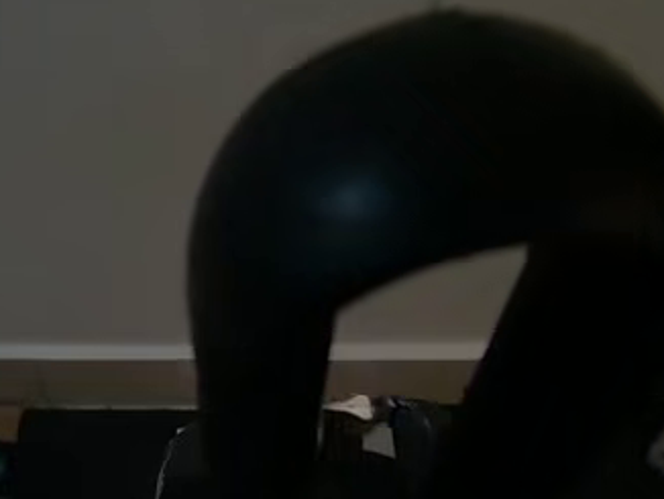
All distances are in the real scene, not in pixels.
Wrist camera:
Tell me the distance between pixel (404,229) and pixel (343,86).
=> Around 0.7 cm, point to point.
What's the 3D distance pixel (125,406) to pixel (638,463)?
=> Straight line: 52.2 cm.
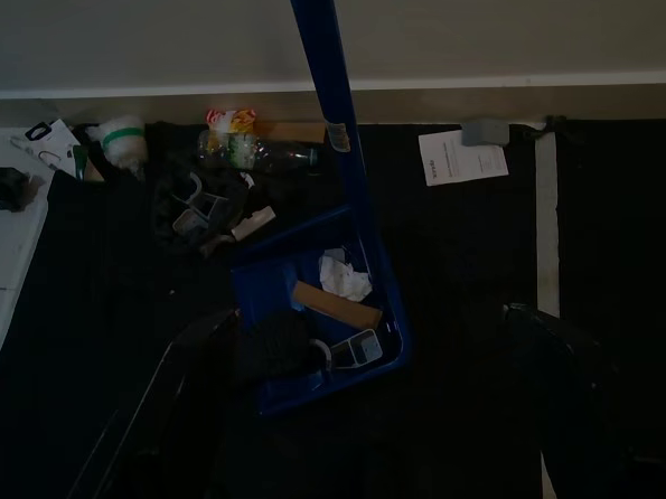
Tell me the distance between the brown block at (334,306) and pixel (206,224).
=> Around 25.2 cm, point to point.
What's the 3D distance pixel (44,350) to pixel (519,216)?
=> Straight line: 81.1 cm.
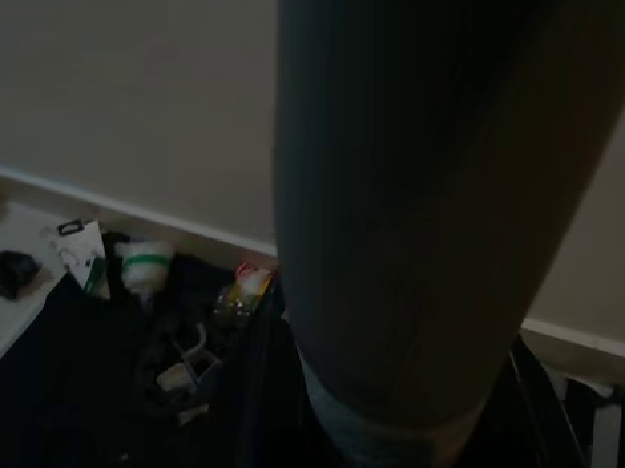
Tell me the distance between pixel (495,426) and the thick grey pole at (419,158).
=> Around 3.8 cm, point to point.
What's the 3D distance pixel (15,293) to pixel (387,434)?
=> Straight line: 106.2 cm.
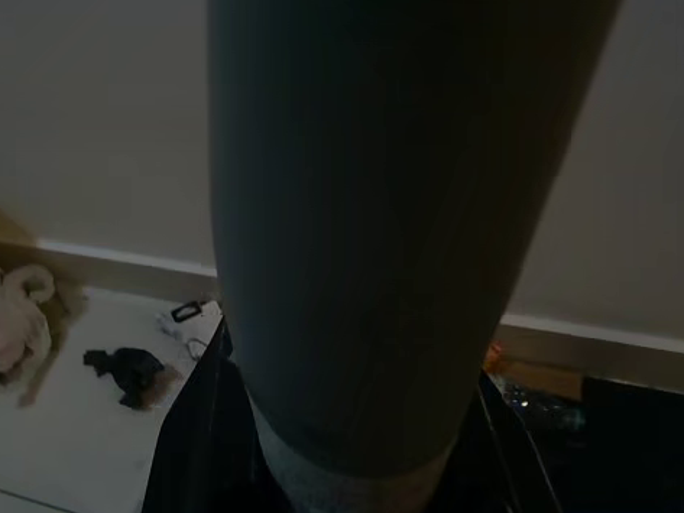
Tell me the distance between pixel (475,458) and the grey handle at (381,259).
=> Around 2.7 cm, point to point.
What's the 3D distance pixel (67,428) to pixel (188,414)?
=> Straight line: 89.5 cm.
